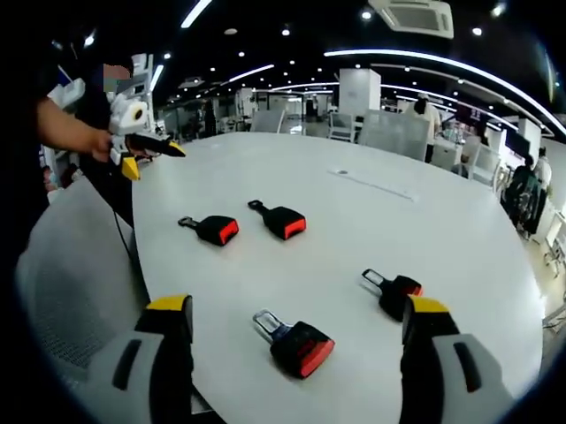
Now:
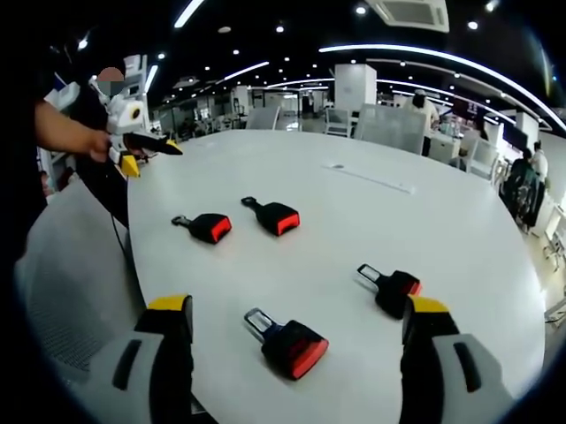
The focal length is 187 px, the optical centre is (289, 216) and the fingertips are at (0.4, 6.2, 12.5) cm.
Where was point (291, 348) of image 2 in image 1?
[299, 348]
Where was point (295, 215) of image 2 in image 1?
[302, 219]
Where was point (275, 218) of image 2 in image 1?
[282, 222]
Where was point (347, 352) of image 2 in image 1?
[351, 353]
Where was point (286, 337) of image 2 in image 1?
[293, 338]
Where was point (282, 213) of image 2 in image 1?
[289, 217]
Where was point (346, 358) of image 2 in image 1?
[350, 359]
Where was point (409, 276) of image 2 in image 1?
[411, 281]
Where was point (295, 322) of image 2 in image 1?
[303, 323]
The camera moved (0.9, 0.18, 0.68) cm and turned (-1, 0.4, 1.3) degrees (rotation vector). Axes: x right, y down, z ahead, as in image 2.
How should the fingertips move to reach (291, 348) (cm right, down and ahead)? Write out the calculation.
Match in image 1: (299, 348)
Lens distortion: too large to triangulate
Depth by eye ≈ 13.1 cm
Right of the camera ≈ 0.2 cm
Down from the camera ≈ 11.3 cm
From the fingertips = (right, down, depth) − fingertips = (0.2, 11.3, 13.1) − (0.4, 6.2, 12.5) = (-0.2, 5.1, 0.6) cm
Between the fingers? no
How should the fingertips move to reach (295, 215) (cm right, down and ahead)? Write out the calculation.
Match in image 1: (302, 219)
Lens distortion: small
Without the rotation = (302, 219) rotated by (1, -0.4, -1.3) degrees = (301, 215)
Shift in x = 301 − 295 = 6 px, too small to triangulate
Depth by eye ≈ 30.5 cm
Right of the camera ≈ 1.1 cm
Down from the camera ≈ -0.3 cm
From the fingertips = (right, down, depth) − fingertips = (1.1, -0.3, 30.5) − (0.4, 6.2, 12.5) = (0.7, -6.5, 18.0) cm
Between the fingers? no
